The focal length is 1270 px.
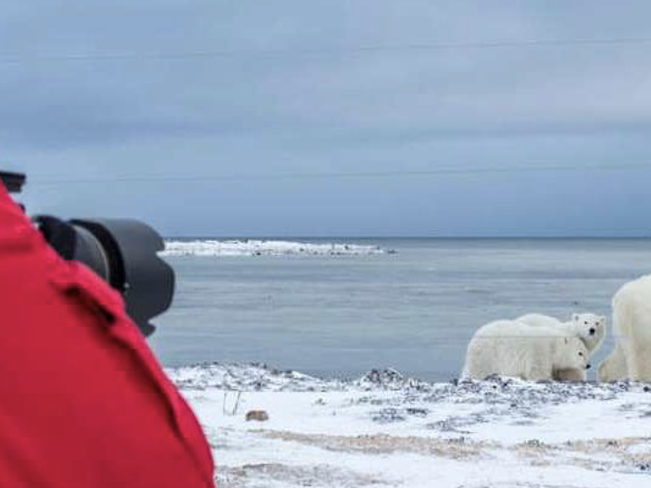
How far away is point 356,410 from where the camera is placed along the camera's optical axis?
10831 millimetres

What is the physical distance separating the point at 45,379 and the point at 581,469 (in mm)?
7178

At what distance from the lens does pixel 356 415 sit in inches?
416

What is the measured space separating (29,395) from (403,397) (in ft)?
34.9

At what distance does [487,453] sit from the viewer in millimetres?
8385

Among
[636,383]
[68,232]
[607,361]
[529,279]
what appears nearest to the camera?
[68,232]

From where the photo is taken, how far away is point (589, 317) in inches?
560

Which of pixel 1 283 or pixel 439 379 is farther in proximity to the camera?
pixel 439 379

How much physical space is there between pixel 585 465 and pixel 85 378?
7323 millimetres

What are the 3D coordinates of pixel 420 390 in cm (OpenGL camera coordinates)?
(90, -139, -1209)

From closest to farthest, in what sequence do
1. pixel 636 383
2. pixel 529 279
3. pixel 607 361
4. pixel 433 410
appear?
pixel 433 410, pixel 636 383, pixel 607 361, pixel 529 279

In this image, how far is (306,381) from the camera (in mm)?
13231

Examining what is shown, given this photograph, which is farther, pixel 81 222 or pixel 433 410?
pixel 433 410

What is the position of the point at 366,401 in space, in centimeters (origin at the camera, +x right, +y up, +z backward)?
(37, -140, -1130)

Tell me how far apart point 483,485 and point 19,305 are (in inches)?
253

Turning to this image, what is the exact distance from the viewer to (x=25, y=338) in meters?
1.00

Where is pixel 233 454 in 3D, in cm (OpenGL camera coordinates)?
(-58, -134, -811)

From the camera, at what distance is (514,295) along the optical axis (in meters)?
33.1

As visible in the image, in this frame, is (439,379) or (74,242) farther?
(439,379)

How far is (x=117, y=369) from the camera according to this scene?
3.43 feet

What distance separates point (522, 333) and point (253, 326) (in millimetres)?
11749

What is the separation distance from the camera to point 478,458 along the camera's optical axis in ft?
26.8
